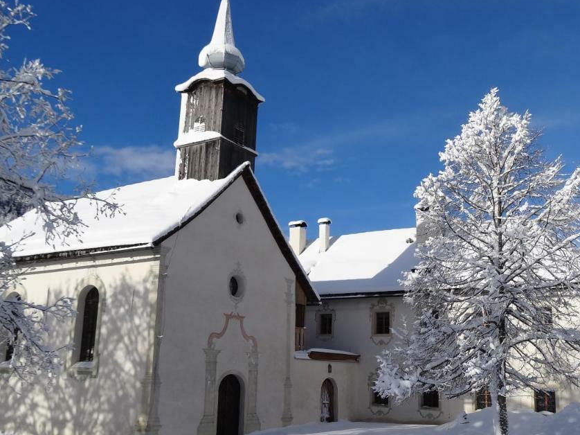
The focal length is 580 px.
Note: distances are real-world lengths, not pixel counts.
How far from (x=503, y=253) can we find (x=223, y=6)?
692 inches

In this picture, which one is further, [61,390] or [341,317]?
[341,317]

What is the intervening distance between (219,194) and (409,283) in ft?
23.8

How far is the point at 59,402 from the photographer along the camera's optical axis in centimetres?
1743

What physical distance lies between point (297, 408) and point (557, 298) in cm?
1135

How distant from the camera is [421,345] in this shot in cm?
1464

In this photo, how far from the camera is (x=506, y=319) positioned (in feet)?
47.7

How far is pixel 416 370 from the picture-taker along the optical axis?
15.0 metres

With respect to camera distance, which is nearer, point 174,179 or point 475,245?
point 475,245

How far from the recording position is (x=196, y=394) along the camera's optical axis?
17384mm

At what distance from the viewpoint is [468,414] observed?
1930 centimetres

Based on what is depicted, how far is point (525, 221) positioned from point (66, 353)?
13.6 metres

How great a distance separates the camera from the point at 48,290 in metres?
19.2

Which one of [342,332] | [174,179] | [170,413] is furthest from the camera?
[342,332]

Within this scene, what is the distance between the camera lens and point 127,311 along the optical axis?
17.2m

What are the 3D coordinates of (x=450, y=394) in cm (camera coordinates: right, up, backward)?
(418, -459, -1470)

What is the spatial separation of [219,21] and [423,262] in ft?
51.5

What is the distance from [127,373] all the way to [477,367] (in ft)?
31.4

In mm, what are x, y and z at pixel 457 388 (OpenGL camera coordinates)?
(4259, -4364, -14435)

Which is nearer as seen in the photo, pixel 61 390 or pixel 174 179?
pixel 61 390

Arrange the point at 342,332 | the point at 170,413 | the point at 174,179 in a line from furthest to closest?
the point at 342,332, the point at 174,179, the point at 170,413

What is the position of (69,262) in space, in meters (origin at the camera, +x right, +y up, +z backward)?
(-7.04, -1.45, -18.89)

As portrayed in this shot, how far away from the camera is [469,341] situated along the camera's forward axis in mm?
14081
